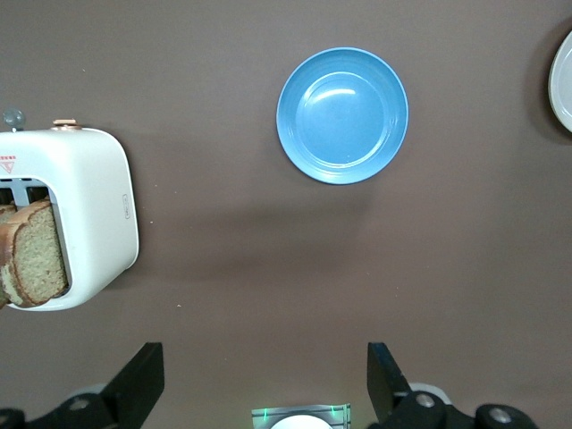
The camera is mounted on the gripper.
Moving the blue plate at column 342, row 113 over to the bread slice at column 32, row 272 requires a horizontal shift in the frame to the left.
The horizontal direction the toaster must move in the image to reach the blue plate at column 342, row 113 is right.
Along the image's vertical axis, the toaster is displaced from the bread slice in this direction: up.
